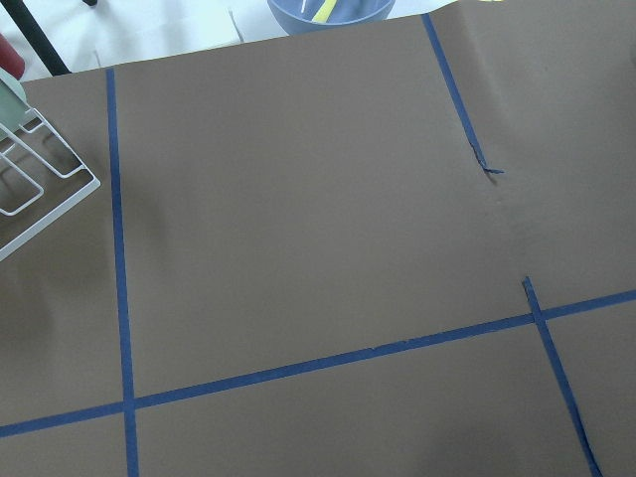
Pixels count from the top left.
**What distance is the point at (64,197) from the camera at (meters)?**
That's 0.500 m.

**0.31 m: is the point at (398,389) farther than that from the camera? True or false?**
True

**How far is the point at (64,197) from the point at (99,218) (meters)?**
Approximately 0.048 m.

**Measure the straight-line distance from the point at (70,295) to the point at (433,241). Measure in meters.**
They're about 0.376 m apart.

